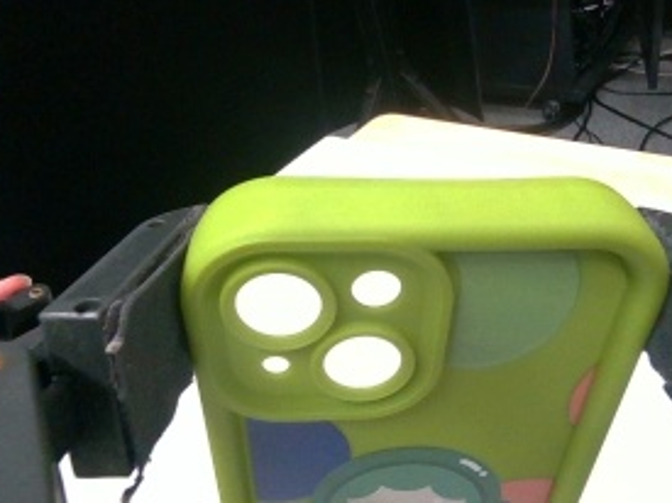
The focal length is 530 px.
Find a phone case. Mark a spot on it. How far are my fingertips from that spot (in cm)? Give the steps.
Where the fingertips would meet: pixel (405, 239), depth ≈ 11.2 cm
Phone case: pixel (419, 313), depth ≈ 7.8 cm
Ahead = object depth - fingertip depth = 7.8 - 11.2 = -3.4 cm
Right of the fingertips ≈ -0.1 cm
Down from the fingertips ≈ 0.9 cm
Distance = sqrt(ahead^2 + right^2 + down^2) = sqrt((-3.4)^2 + (-0.1)^2 + 0.9^2) = 3.5 cm
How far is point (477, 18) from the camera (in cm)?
160.1
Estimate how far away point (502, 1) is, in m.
1.506
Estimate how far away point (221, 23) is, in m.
1.201
